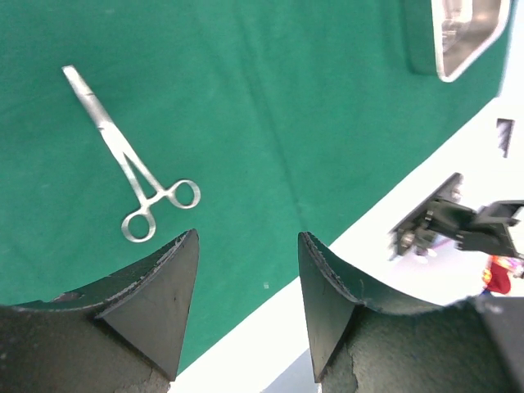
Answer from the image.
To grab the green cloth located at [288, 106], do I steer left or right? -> right
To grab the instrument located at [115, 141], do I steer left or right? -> left
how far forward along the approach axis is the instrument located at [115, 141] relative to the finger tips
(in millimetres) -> 100
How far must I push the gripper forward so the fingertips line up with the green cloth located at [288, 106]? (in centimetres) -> 19.3
